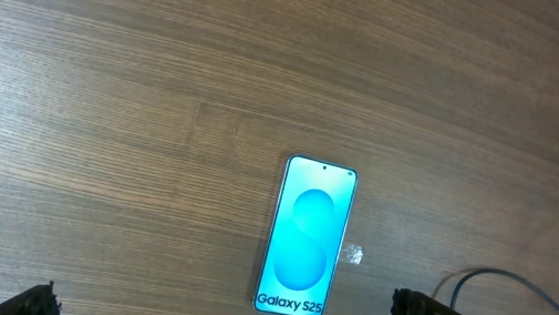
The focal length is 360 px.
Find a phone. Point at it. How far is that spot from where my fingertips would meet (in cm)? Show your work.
Where the fingertips would meet: pixel (228, 308), depth ≈ 9.5 cm
Phone: pixel (318, 185), depth ≈ 32.8 cm
Forward = object depth - fingertip depth = 32.8 - 9.5 = 23.3 cm
Right of the fingertips ≈ 7.9 cm
Down from the fingertips ≈ -2.9 cm
Distance = √(forward² + right² + down²) = √(23.3² + 7.9² + (-2.9)²) = 24.8 cm
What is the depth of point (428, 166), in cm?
36.0
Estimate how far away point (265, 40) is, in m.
0.318
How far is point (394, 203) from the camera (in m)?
0.354
